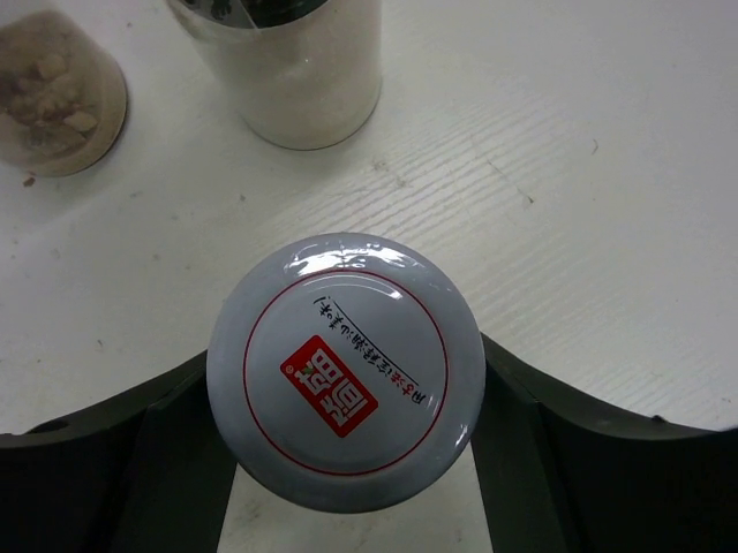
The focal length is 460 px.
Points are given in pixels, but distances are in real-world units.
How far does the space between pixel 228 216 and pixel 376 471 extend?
0.139 m

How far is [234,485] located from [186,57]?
0.189 metres

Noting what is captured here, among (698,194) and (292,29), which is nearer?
(292,29)

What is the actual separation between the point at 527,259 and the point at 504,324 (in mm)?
29

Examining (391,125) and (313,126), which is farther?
(391,125)

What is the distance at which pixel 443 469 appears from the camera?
95 millimetres

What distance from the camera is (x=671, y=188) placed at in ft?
0.639

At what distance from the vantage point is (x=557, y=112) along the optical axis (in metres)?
0.198

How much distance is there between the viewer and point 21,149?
171 mm

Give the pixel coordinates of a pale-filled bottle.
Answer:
(291, 63)

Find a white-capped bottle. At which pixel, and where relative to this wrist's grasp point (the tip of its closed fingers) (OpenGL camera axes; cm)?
(347,366), offset (0.0, 0.1, 5.4)

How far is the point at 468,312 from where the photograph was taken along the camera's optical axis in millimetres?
101

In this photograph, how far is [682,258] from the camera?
0.193m

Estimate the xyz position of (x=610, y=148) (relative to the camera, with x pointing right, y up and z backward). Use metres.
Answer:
(0.105, 0.058, -0.196)

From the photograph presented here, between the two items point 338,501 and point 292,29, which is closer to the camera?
point 338,501

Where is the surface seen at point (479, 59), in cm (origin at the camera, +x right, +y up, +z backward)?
(4.8, 9.8, -20.0)

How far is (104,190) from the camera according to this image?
0.198m

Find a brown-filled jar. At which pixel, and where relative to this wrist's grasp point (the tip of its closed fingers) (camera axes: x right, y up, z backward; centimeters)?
(50,95), offset (-11.5, 8.9, -1.9)

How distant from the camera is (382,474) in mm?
92

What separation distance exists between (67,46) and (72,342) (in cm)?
12.0
